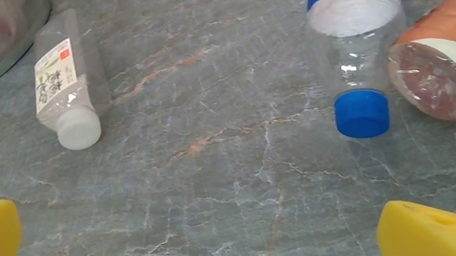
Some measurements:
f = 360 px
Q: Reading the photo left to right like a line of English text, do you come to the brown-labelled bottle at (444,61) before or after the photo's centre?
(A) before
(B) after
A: (B)
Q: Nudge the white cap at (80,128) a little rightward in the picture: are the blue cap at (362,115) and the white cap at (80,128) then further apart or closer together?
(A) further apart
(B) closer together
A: (B)
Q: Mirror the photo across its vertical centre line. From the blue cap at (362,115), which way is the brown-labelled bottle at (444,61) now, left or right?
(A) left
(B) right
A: (A)
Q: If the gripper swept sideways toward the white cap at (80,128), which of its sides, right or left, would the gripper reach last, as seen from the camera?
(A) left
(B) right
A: (A)
